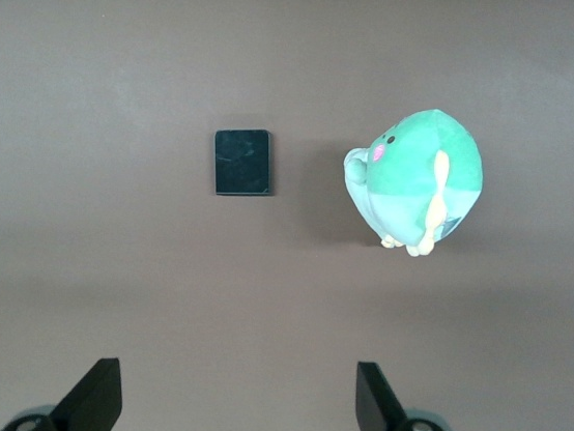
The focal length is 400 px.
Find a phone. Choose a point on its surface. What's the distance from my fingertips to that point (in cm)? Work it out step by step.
Where the fingertips would meet: at (242, 371), depth ≈ 16.4 cm
Phone: at (244, 163), depth ≈ 52.0 cm
Ahead = object depth - fingertip depth = 52.0 - 16.4 = 35.6 cm
Right of the fingertips ≈ -2.1 cm
Down from the fingertips ≈ -14.0 cm
Straight-line distance = √(ahead² + right² + down²) = √(35.6² + (-2.1)² + (-14.0)²) = 38.3 cm
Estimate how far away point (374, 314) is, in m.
0.547
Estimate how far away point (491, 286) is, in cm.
52.8
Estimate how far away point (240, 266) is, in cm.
55.4
